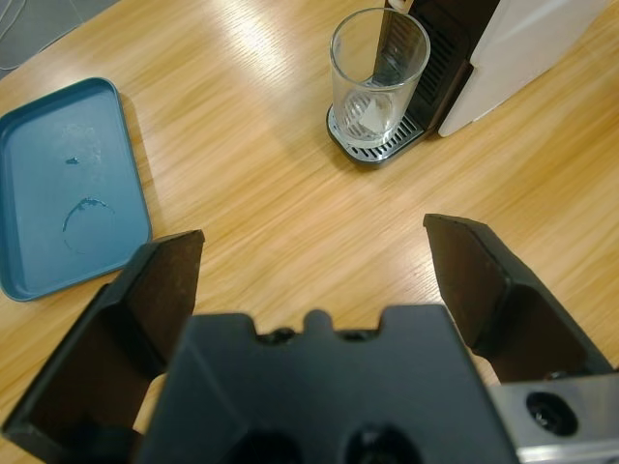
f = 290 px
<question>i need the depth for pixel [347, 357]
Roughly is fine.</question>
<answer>5 cm</answer>
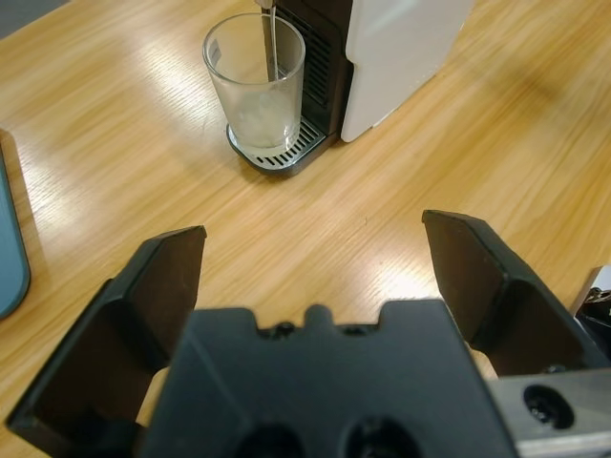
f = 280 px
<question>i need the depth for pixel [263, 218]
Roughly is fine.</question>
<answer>28 cm</answer>
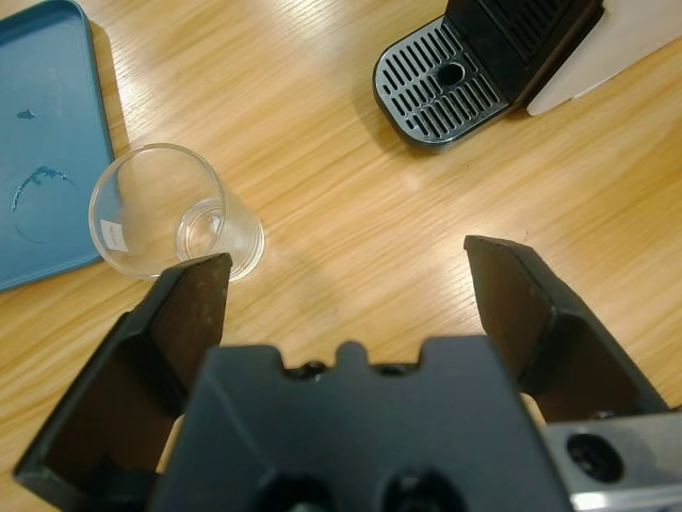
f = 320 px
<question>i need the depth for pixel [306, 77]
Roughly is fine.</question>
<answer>25 cm</answer>
